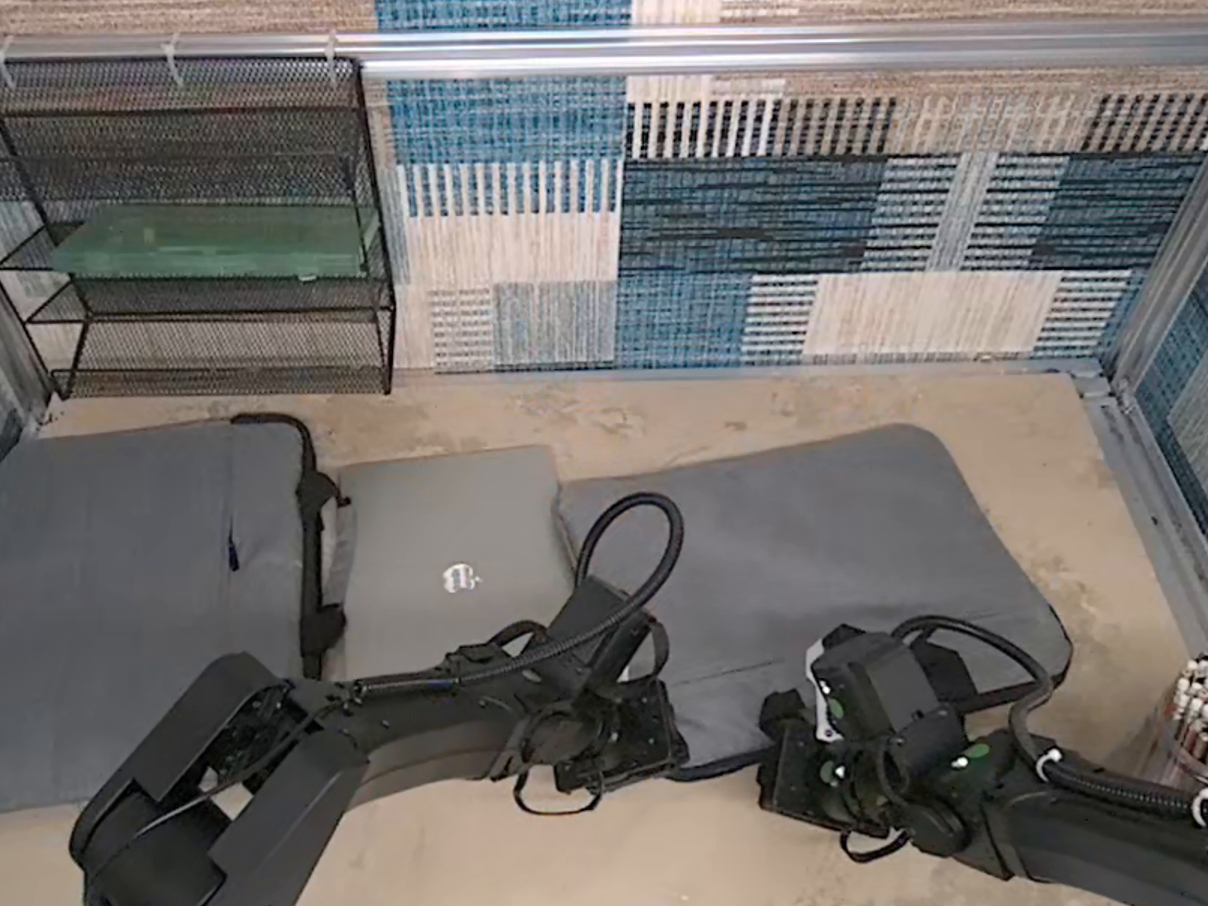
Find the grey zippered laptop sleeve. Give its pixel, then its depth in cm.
(230, 530), 107.5 cm
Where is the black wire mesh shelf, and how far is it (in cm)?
(213, 245), 95.5 cm
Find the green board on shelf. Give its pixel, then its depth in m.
(213, 245), 0.955 m
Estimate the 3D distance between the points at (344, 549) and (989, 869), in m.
0.634
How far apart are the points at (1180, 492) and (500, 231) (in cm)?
75.7
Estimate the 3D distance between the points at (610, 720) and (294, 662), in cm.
30.5
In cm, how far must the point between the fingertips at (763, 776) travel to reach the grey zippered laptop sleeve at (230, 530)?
53.4
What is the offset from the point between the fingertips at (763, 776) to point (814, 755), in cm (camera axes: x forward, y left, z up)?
-9.5, -1.8, 3.9
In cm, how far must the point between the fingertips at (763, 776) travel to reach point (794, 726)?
11.0
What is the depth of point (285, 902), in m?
0.519
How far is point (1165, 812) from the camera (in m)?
0.554
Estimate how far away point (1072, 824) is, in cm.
58.7
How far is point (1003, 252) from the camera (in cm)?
116.6
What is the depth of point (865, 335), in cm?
124.9
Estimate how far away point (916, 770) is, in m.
0.711
